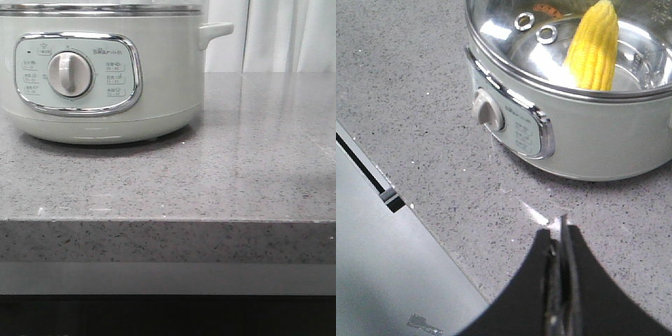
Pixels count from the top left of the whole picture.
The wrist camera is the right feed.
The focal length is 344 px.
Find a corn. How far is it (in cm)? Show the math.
Position in the image: (594, 45)
Edge pixels: (572, 41), (617, 47)
Span in the image = √((617 − 572)² + (47 − 41)²) = 45 px
Actual span ≈ 4.5 cm
Distance from the camera = focal length × actual span ÷ span in the image = 344 × 4.5 ÷ 45 = 34.4 cm
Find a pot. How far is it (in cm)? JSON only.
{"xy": [610, 126], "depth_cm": 25.7}
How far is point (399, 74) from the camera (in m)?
0.44
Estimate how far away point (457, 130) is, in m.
0.39
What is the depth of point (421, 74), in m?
0.44
